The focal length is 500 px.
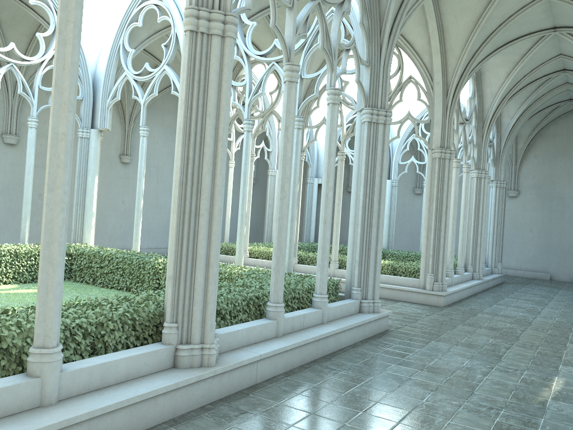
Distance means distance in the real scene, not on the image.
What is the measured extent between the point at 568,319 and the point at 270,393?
9565 millimetres

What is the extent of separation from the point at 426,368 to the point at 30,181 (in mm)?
10417

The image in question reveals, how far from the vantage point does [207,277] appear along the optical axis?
5.21m

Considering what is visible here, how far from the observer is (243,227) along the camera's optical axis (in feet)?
35.5

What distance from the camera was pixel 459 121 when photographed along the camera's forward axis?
15.0 meters

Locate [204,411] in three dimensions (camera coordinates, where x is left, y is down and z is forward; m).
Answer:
(0.81, 1.94, 4.90)

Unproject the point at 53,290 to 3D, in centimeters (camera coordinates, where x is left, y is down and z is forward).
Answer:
(184, 60, 392)

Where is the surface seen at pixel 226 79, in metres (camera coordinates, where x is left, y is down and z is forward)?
(0.63, -1.42, 5.22)

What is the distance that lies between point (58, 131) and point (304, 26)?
14.3 ft

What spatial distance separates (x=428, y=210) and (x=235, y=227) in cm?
1456

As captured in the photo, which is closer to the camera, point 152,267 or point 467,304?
point 152,267

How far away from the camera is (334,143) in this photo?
783 centimetres

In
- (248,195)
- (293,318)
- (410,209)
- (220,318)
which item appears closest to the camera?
(220,318)

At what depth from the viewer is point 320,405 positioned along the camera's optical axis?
17.3 ft

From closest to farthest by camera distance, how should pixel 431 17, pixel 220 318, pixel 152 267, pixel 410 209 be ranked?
pixel 220 318, pixel 152 267, pixel 431 17, pixel 410 209

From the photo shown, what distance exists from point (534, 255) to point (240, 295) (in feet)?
67.3

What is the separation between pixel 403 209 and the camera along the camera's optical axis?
26.7 m

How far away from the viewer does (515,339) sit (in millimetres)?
9317

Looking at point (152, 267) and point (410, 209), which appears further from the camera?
point (410, 209)

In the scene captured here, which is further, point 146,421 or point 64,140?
point 146,421

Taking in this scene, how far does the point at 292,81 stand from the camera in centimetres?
674

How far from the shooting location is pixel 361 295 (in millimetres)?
8992

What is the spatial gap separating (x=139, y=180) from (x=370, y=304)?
6.83 meters
